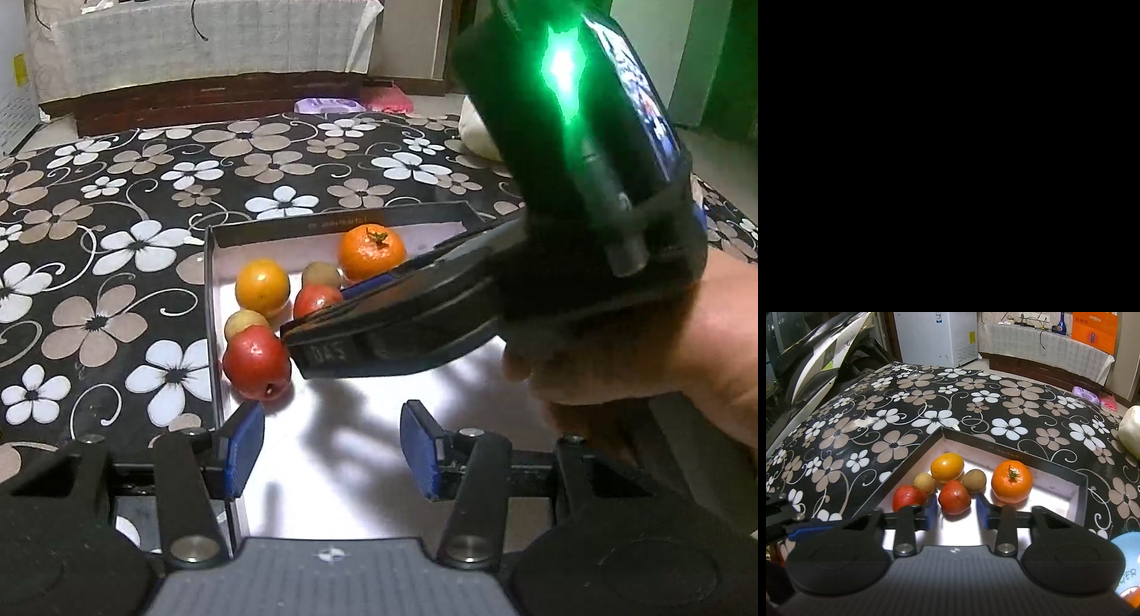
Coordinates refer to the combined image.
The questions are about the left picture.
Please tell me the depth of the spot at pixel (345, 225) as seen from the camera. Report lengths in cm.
The spot at pixel (345, 225) sits about 29.3 centimetres away.
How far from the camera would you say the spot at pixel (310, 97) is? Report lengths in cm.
It's about 166.3 centimetres away.
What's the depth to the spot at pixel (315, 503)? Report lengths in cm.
It's roughly 19.0 centimetres from the lens.
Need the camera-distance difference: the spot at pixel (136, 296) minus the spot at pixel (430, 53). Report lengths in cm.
-177.7 centimetres, approximately.
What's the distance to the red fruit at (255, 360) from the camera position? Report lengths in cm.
Around 20.7 centimetres.
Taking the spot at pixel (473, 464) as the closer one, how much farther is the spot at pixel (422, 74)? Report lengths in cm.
202.3 centimetres, approximately.
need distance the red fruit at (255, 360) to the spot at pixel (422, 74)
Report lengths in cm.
My estimate is 226.5 centimetres.
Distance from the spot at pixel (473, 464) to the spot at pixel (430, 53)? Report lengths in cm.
Around 235.5 centimetres, point to point.
